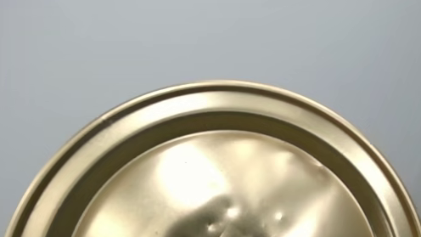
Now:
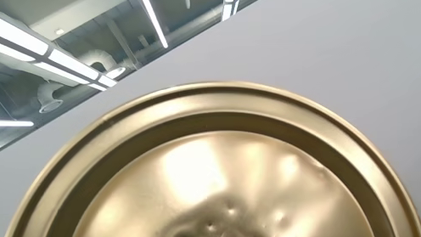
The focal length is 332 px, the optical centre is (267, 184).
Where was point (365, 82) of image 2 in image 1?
[278, 17]
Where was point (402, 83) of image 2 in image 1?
[320, 17]
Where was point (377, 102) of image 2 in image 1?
[294, 40]
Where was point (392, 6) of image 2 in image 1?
out of view
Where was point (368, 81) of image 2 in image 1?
[281, 15]
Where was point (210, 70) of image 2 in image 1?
[81, 7]
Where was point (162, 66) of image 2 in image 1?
[8, 3]
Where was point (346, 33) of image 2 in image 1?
out of view
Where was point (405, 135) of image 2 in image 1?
[329, 77]
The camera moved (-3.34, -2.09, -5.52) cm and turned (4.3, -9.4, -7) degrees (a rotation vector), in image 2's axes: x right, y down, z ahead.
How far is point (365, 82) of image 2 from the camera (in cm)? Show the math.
Same point in image 1: (278, 17)
Lens distortion: small
With the camera's turn undone = (278, 17) rotated by (-4.3, 9.4, 7) degrees = (351, 49)
Disparity in y = 49 − 82 = -33 px
Pixels from centre = 49 − 184 = -135 px
Depth = (focal length × move down − pixels from centre × move ahead) ÷ disparity = (332 × (-2.09) − (-135) × (-5.52)) ÷ (-33) = (-693.88 − 745.2) ÷ (-33) = -1439.08 ÷ (-33) = 43.6 cm
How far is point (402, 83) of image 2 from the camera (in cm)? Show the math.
Same point in image 1: (320, 17)
Lens distortion: small
With the camera's turn undone = (320, 17) rotated by (-4.3, 9.4, 7) degrees = (394, 51)
Disparity in y = 51 − 83 = -32 px
Pixels from centre = 51 − 184 = -133 px
Depth = (focal length × move down − pixels from centre × move ahead) ÷ disparity = (332 × (-2.09) − (-133) × (-5.52)) ÷ (-32) = (-693.88 − 734.16) ÷ (-32) = -1428.04 ÷ (-32) = 44.6 cm
